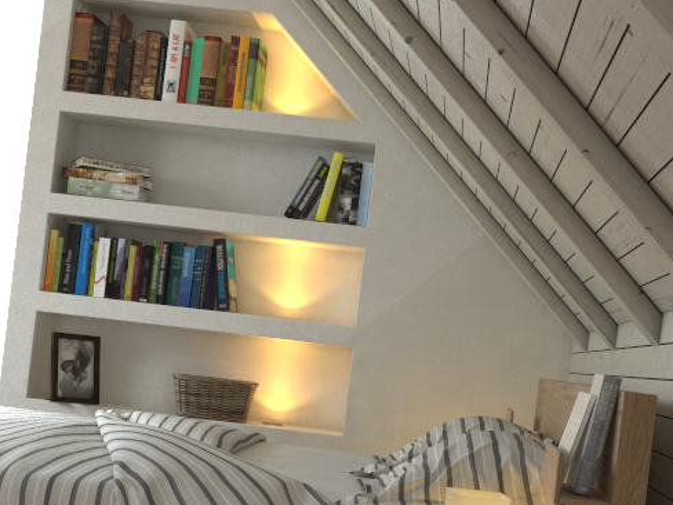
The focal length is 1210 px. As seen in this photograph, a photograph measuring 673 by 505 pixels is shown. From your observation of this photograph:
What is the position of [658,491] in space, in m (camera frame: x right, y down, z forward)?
(0.53, 0.39, 1.95)

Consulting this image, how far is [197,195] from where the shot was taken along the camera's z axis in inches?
164

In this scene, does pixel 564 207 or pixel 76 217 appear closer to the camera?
pixel 564 207

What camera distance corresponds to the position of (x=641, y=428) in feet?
5.69

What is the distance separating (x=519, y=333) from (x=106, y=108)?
1.52 m

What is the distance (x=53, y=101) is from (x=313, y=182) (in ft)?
2.92

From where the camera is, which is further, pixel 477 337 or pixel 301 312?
pixel 301 312

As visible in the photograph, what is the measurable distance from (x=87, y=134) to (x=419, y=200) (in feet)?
3.90

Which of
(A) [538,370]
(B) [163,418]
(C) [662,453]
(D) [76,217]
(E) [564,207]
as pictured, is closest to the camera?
(C) [662,453]

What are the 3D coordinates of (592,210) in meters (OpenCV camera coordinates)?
(0.43, -0.07, 2.02)

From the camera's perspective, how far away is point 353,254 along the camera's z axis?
409 centimetres

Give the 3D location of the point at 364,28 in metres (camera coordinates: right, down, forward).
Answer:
(0.07, -0.51, 2.84)

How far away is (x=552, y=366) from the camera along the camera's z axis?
3.79 metres

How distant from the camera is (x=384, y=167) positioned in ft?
12.8

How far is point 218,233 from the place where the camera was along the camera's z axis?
4032 mm

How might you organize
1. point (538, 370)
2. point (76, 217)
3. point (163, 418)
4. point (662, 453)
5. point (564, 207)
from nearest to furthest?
point (662, 453)
point (564, 207)
point (163, 418)
point (538, 370)
point (76, 217)

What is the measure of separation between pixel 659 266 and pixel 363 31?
1198 millimetres

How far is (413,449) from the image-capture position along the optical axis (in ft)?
9.16

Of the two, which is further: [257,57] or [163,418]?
[257,57]

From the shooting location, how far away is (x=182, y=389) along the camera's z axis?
3885 mm

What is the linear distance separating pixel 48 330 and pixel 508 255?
164 cm

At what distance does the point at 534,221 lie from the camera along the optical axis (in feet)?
8.91

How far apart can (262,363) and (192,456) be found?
1.92m
